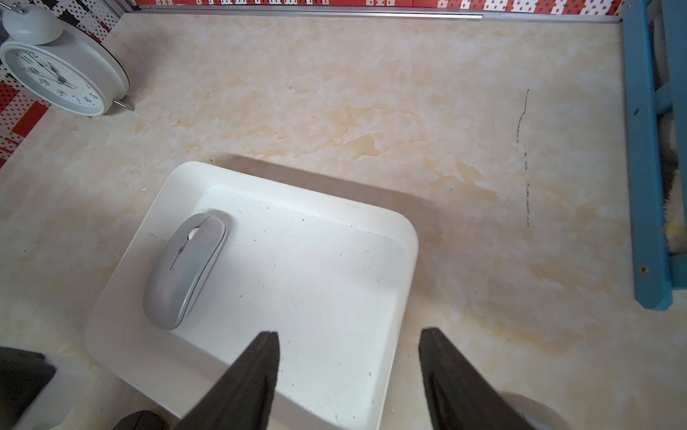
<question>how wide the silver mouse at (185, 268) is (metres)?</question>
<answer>About 0.053 m.</answer>
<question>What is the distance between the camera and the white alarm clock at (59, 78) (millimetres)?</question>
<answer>About 336 mm.</answer>
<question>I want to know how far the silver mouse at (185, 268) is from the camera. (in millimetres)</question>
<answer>About 238 mm.</answer>
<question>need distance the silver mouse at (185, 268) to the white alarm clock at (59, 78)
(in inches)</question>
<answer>About 13.6 in.</answer>
